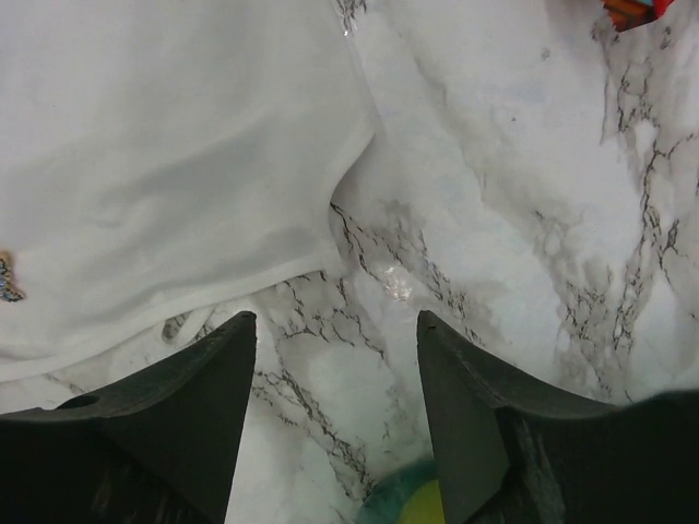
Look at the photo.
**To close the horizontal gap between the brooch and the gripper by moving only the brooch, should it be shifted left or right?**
right

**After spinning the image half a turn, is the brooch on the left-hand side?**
no

